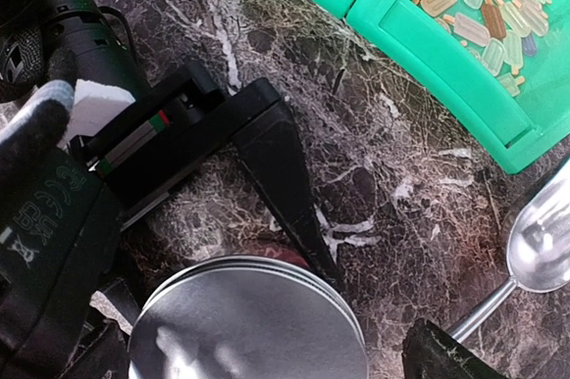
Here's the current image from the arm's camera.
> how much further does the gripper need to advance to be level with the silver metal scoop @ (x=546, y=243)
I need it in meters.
0.053 m
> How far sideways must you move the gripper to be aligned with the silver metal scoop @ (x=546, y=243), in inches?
6.5 in right
